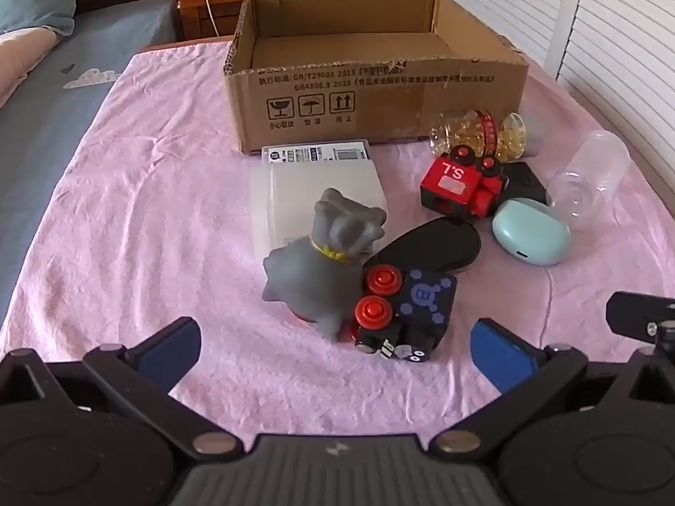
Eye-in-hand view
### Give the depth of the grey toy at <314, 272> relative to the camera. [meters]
approx. 0.214 meters

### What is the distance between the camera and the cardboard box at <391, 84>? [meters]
approx. 0.312 meters

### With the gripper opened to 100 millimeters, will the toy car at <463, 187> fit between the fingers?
yes

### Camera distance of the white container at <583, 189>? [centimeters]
approx. 31.5 centimeters

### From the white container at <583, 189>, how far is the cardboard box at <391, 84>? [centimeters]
approx. 19.0 centimeters

